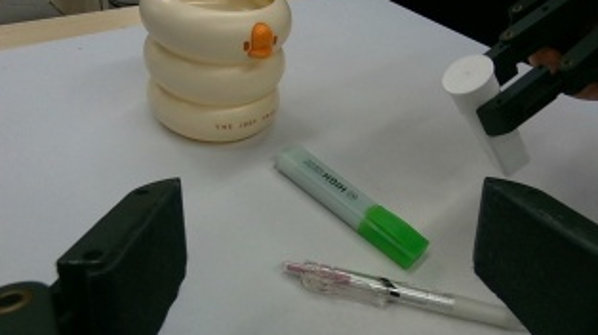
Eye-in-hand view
Along its longest axis, the green highlighter measures 4.5 inches.
The real width of the green highlighter is roughly 0.9 inches.
The z-distance from the camera to the pen at x=378, y=292 is 9.1 inches.
